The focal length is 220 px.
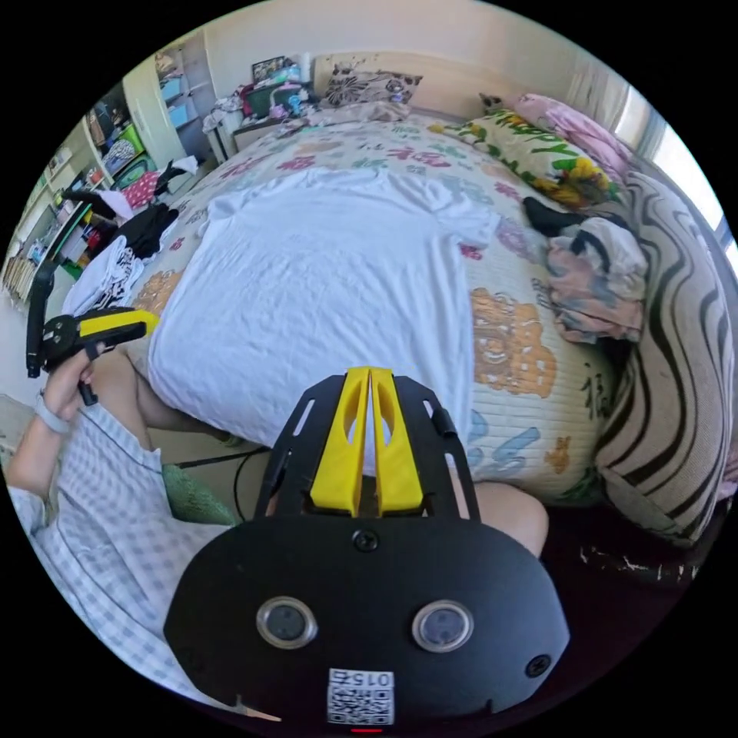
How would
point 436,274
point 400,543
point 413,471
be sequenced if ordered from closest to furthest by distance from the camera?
point 400,543 → point 413,471 → point 436,274

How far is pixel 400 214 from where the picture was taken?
14.18 inches

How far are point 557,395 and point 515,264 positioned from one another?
0.259 m

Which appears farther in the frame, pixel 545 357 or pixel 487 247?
pixel 487 247

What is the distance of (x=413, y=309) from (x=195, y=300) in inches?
15.02

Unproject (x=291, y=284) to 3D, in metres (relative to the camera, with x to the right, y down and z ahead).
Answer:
(-0.117, -0.139, 0.310)

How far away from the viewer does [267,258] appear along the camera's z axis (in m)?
0.329

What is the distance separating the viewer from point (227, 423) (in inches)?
11.05

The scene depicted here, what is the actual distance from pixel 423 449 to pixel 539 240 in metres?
0.626

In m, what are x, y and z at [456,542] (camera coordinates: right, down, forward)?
(0.023, 0.043, 0.042)

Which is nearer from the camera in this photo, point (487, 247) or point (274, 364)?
point (274, 364)

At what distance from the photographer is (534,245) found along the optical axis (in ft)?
1.198

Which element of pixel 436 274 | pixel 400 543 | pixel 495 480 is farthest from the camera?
pixel 436 274

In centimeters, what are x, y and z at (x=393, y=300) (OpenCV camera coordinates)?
(3.9, -10.3, 29.9)

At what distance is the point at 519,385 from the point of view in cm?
26.4

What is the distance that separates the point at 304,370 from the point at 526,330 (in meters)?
0.349

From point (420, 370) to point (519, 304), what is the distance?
0.228 metres

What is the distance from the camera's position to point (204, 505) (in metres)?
0.217

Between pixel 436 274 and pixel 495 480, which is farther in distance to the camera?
pixel 436 274

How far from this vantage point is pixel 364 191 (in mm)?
387

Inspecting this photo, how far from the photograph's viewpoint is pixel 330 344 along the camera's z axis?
28.2 cm

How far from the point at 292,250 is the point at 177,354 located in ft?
0.879

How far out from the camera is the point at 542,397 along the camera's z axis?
10.19 inches
